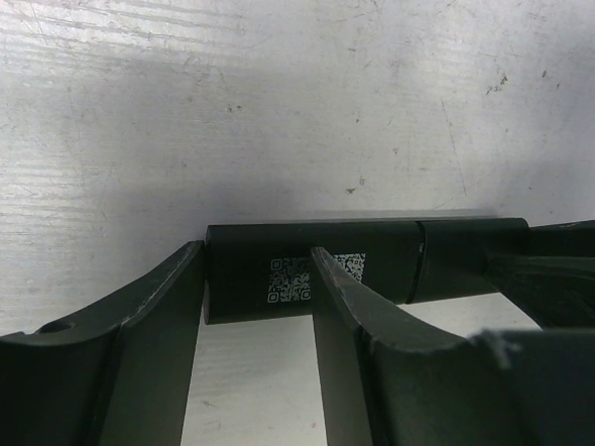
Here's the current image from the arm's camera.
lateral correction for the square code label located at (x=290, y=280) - right
